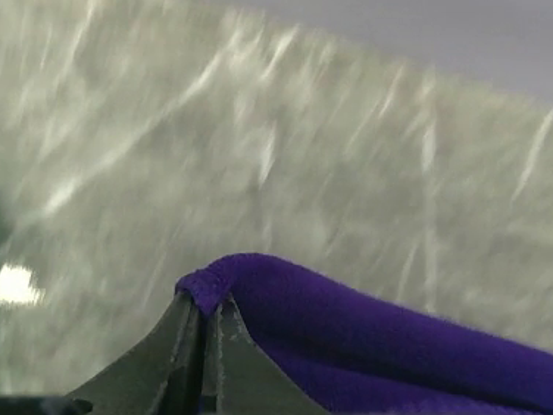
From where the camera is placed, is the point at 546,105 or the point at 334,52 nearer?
the point at 334,52

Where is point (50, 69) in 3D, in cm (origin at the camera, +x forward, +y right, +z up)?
(27.3, -10.9, 6.7)

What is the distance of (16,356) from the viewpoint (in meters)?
0.252

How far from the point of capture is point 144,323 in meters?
0.275

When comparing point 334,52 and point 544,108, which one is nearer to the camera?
point 334,52

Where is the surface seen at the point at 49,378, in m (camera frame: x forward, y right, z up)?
(0.256, -0.105, -0.079)

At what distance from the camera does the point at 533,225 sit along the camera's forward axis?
36.4cm

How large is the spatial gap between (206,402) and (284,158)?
239 millimetres

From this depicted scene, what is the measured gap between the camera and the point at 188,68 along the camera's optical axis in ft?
0.978

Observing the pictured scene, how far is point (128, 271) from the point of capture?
27.5 cm

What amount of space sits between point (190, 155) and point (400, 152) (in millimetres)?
123

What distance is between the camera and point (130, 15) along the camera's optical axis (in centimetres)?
29.1

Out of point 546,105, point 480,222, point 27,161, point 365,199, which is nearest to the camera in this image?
point 27,161

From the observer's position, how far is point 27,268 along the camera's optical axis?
259mm

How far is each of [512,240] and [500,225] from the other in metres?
0.012

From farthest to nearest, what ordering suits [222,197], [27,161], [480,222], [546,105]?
1. [546,105]
2. [480,222]
3. [222,197]
4. [27,161]

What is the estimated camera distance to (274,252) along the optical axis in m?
0.303

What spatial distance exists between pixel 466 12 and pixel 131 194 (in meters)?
0.188

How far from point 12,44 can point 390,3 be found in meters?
0.185

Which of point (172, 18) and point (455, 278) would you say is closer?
point (172, 18)

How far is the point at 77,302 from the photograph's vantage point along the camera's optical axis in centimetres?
26.5

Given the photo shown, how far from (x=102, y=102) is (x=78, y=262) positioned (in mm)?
80

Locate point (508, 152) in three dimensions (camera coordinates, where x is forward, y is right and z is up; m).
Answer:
(0.364, 0.141, 0.033)
